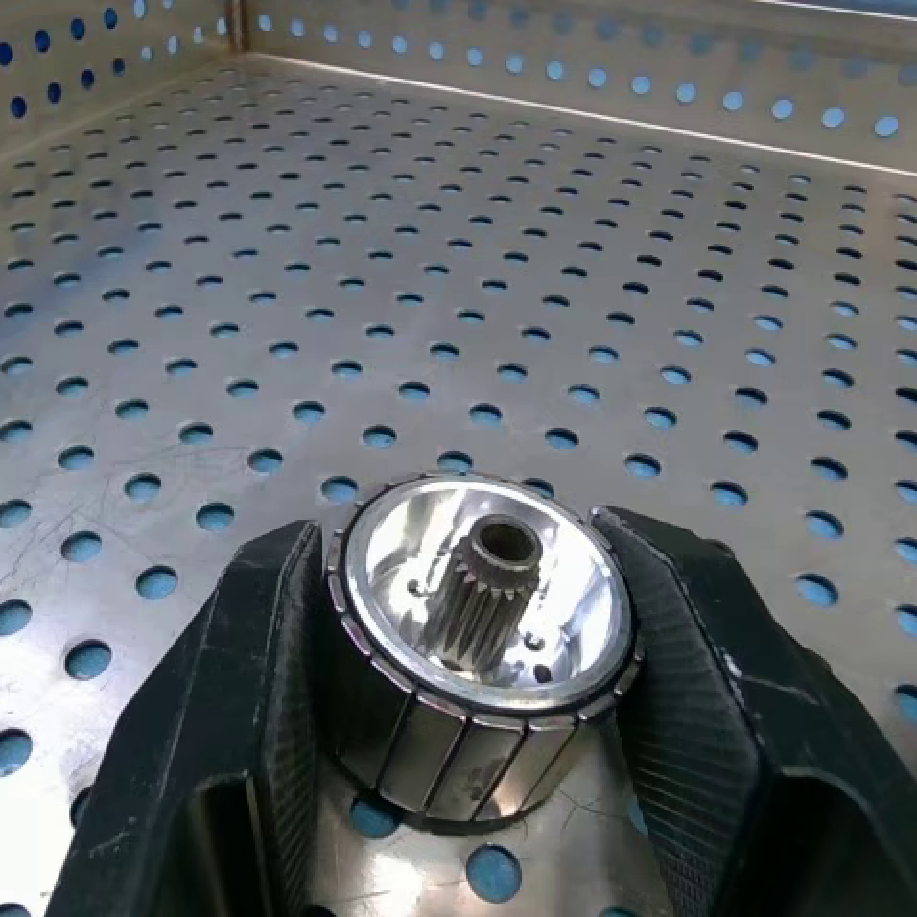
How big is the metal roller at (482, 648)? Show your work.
True span: about 4.1 cm
Edge pixels: (474, 824), (490, 477)
Apparent span = sqrt((490 - 474)^2 + (824 - 477)^2) = 347 px
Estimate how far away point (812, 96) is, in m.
0.253
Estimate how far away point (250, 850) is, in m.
0.060
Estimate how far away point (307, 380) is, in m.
0.156
